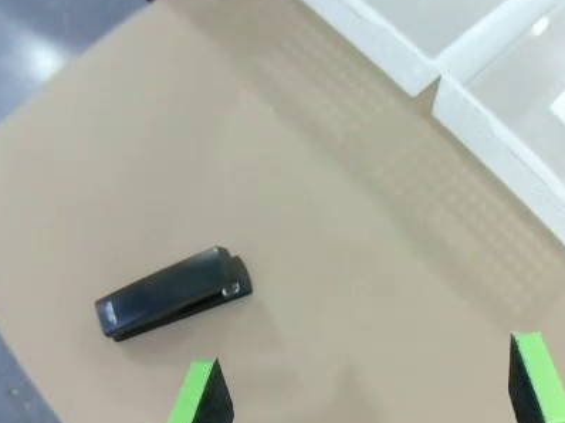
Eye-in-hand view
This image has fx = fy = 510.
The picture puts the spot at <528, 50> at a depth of 48.5 centimeters.
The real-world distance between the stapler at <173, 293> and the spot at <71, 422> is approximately 15.1 centimeters.
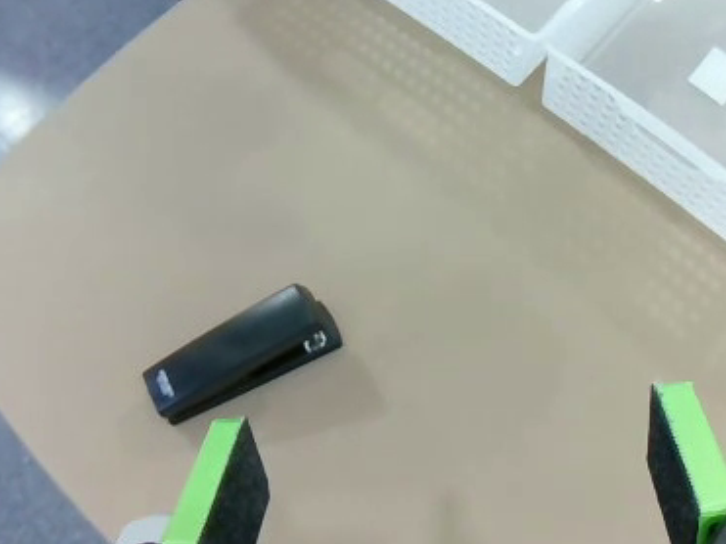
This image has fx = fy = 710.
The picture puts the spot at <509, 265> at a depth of 46.4 centimeters.
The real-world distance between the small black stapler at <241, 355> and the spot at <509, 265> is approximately 18.5 centimeters.
